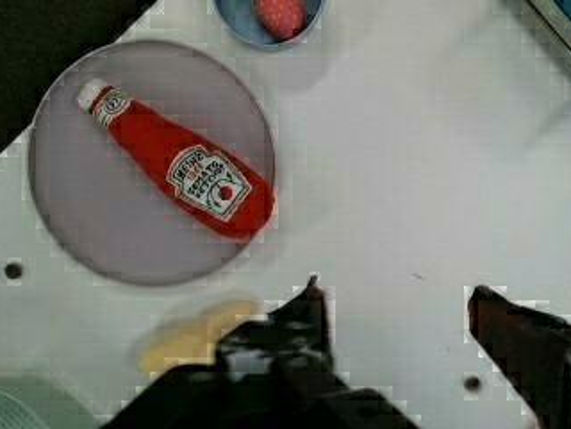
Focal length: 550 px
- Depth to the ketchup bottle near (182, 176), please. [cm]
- 53.6 cm
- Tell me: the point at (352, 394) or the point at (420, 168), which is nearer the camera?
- The point at (352, 394)
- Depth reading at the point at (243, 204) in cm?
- 53.8 cm
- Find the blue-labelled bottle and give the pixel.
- I can't tell, because I don't see any blue-labelled bottle.
